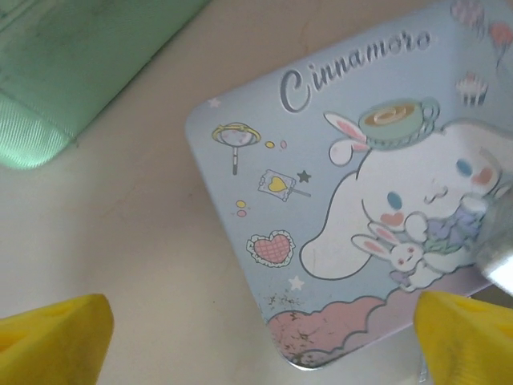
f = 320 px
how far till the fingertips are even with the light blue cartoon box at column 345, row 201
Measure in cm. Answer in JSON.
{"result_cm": 5}
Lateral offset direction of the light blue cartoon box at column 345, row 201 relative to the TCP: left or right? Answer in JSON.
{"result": "right"}
